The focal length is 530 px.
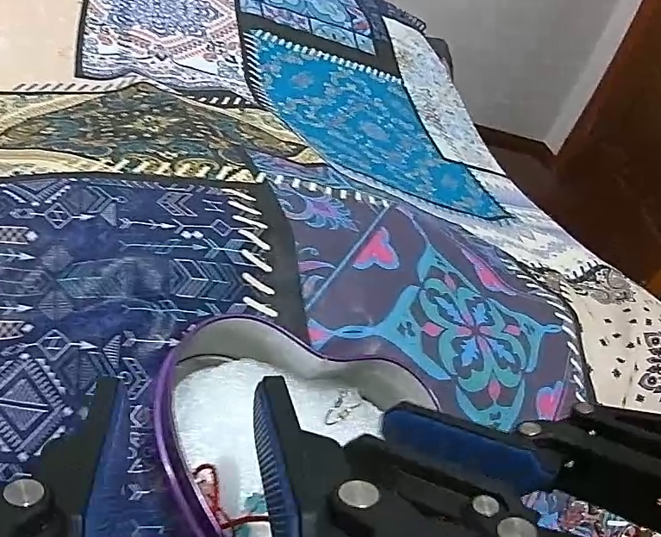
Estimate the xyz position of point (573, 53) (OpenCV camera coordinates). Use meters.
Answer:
(1.039, -0.834, 1.875)

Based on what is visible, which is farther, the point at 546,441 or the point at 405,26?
the point at 405,26

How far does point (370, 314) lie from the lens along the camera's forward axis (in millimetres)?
229

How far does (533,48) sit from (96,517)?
6.864ft

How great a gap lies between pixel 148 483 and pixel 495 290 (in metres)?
0.223

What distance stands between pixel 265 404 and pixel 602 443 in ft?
0.348

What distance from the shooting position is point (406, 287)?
0.250m

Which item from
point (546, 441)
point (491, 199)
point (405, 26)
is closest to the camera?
point (546, 441)

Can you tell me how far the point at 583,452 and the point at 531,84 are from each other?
2081mm

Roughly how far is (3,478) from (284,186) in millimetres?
187

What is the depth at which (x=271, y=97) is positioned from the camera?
487 mm

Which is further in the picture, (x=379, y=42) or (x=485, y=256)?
(x=379, y=42)

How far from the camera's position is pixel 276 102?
48.5 cm

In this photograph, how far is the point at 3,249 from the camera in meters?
0.168

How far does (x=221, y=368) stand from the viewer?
0.169m

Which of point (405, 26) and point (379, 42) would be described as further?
point (405, 26)

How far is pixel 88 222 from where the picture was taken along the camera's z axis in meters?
0.193

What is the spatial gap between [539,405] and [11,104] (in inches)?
14.90

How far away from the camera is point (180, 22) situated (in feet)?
1.608

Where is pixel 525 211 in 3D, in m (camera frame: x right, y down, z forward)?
(0.221, -0.061, 0.564)

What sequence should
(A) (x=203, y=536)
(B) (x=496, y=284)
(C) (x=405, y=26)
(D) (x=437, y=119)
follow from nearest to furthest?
1. (A) (x=203, y=536)
2. (B) (x=496, y=284)
3. (D) (x=437, y=119)
4. (C) (x=405, y=26)

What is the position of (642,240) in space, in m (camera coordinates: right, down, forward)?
(1.205, -0.095, 1.759)

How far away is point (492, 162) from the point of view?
0.652 metres
